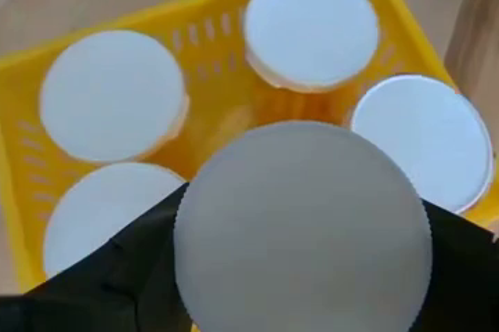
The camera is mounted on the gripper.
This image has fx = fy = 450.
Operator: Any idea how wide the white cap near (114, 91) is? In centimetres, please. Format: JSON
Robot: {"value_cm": 4.5}
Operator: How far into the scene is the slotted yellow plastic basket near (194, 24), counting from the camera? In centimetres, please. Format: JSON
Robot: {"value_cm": 17.2}
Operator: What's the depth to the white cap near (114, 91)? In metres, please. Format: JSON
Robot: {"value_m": 0.141}
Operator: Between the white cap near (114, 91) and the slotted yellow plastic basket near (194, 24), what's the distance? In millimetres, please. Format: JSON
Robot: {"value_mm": 47}
